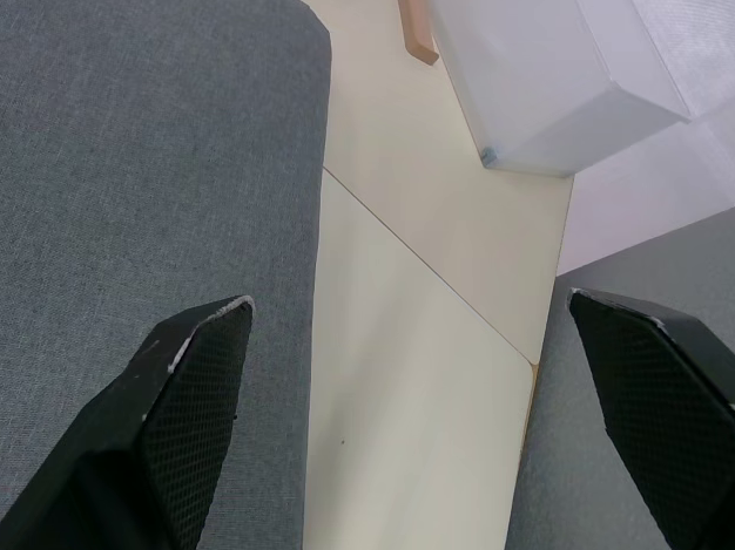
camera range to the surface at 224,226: 7.3 in
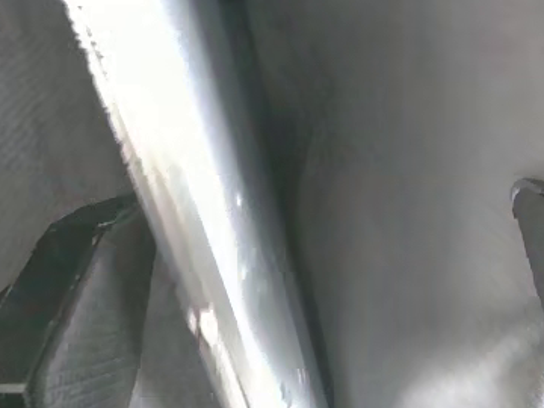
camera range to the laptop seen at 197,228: 2.9 in
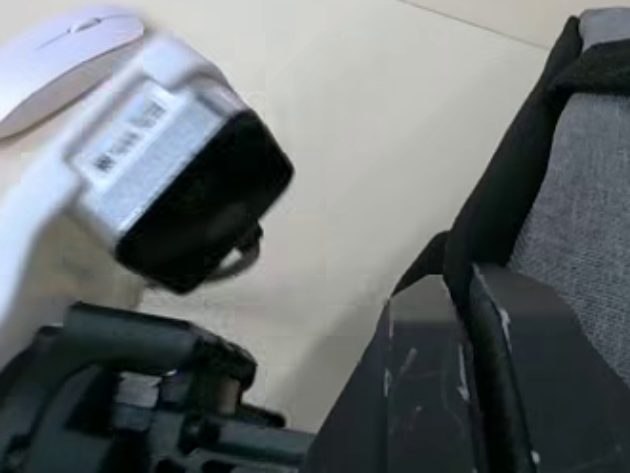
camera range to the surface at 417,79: 13.0 in
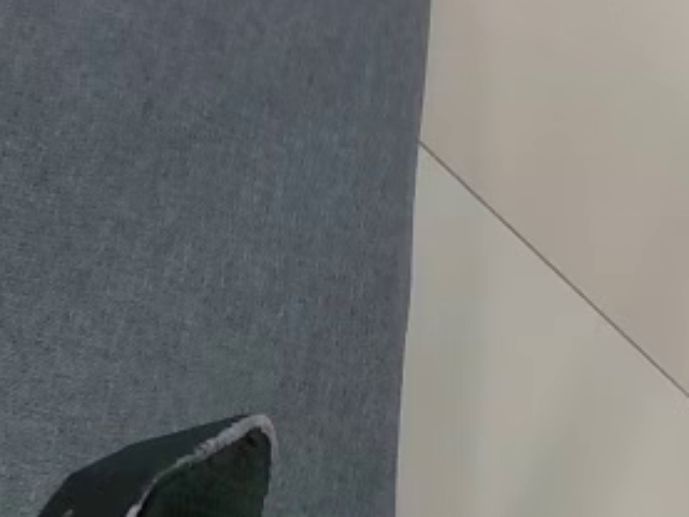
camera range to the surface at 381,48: 9.7 in
